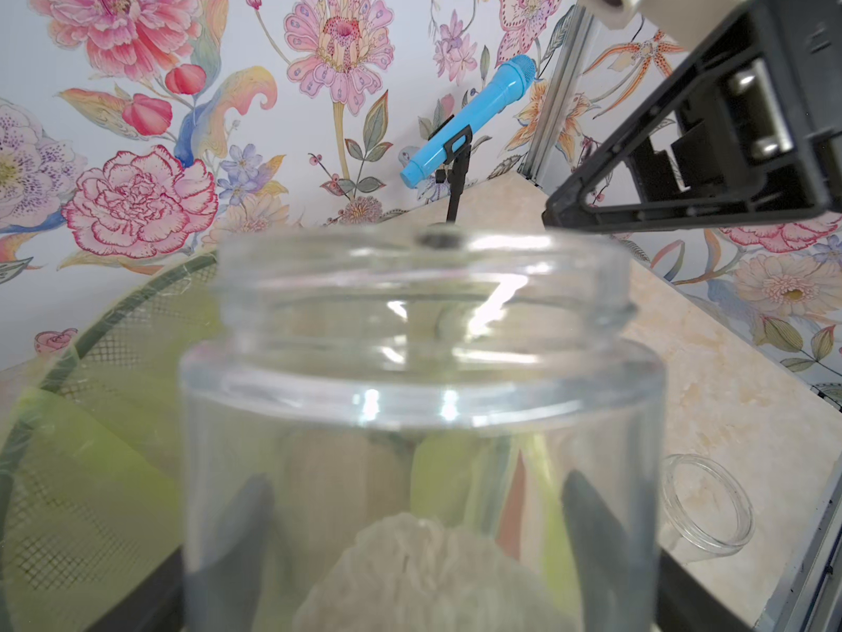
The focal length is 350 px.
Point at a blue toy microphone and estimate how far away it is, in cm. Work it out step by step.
Location: (512, 80)
Edge pixels: (407, 185), (532, 60)
Size in pixels = sqrt((532 - 407)^2 + (185 - 60)^2) = 177 px
Physical size ≈ 23.9 cm
Depth = focal length * physical size / size in pixels = 350 * 23.9 / 177 = 47.3 cm
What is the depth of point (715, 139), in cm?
11.7
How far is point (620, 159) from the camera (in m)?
0.128
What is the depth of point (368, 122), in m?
0.535
